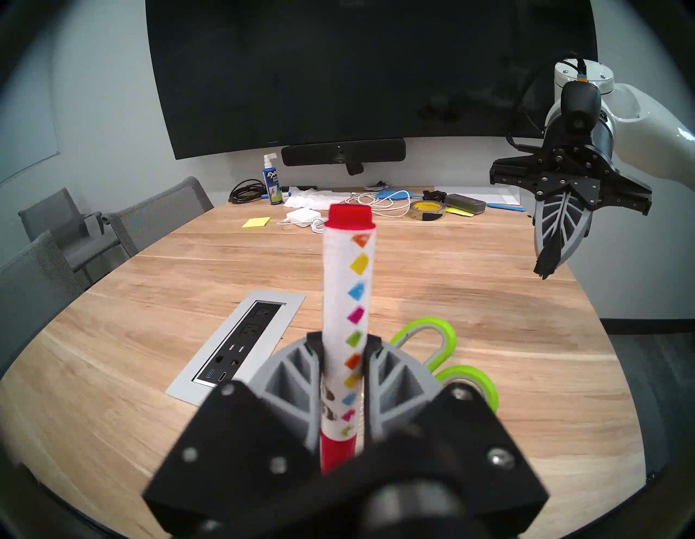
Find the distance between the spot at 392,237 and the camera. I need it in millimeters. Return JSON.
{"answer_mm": 679}

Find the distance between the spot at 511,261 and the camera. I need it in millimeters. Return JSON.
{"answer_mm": 536}

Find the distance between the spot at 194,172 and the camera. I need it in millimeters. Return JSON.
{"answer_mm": 1283}

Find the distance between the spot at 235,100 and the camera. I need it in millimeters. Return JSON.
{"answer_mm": 934}

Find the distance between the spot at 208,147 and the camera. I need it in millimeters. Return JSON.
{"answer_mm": 1062}

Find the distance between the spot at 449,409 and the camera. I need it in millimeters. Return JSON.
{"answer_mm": 67}

